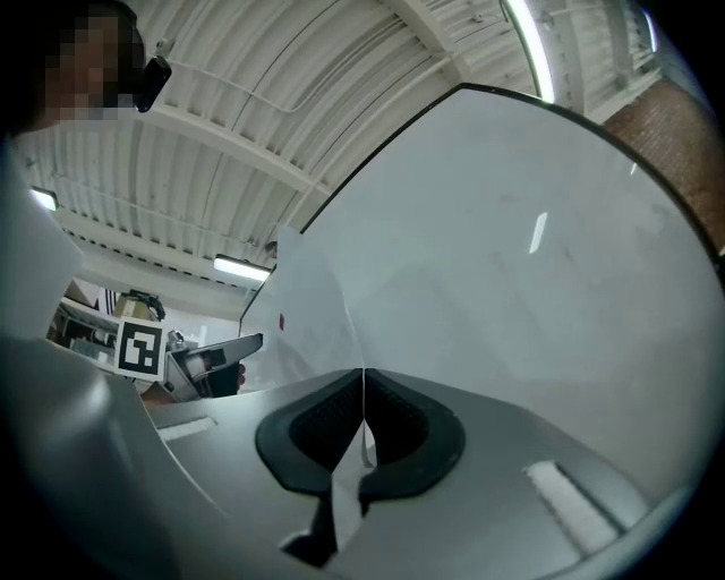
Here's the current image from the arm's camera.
Say the depth of the spot at (365, 201).
Options: 7 cm | 29 cm | 14 cm | 4 cm
29 cm
Has the spot at (366, 192) got more than 50 cm of space between it and the camera?
Options: No | Yes
No
Let me check the distance from the spot at (521, 295) to the spot at (366, 192).
Options: 29 cm | 110 cm | 15 cm | 56 cm
29 cm
Check whether the distance from the camera to the spot at (521, 295) is below 20 cm.
Options: Yes | No
Yes
What is the true 3D distance from the spot at (346, 259) to the spot at (228, 187)?
Options: 102 cm | 170 cm
170 cm
how far away is the spot at (339, 258) from the spot at (332, 162)
Options: 208 cm | 117 cm
117 cm
What's the distance from my viewpoint to the spot at (228, 187)?
Options: 253 cm | 118 cm
118 cm
Which is nearer in depth, the spot at (346, 259) or the spot at (332, 162)?
Options: the spot at (332, 162) | the spot at (346, 259)
the spot at (346, 259)
